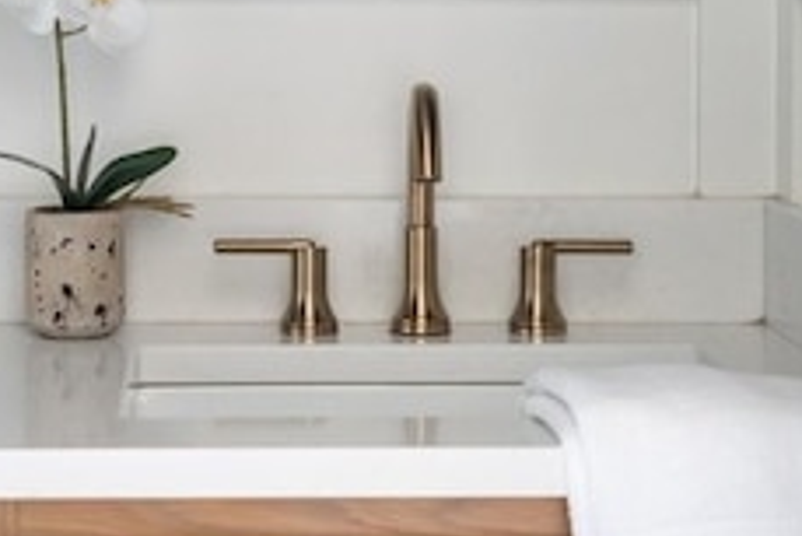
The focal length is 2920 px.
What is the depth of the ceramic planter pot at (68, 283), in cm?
241.2
